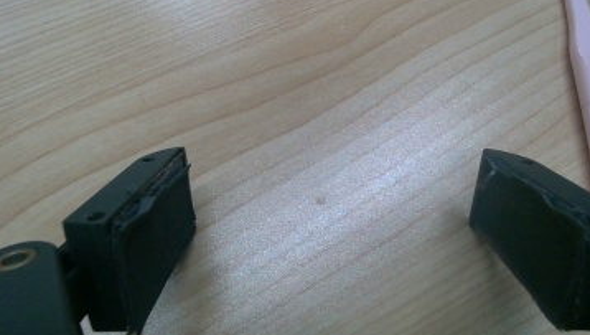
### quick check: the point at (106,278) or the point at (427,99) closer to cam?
The point at (106,278)

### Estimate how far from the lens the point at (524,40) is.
0.134 m

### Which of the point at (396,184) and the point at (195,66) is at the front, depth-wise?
The point at (396,184)

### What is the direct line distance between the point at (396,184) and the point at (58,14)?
0.142 m

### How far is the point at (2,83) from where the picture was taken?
0.128 m

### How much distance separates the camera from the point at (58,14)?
0.142 m

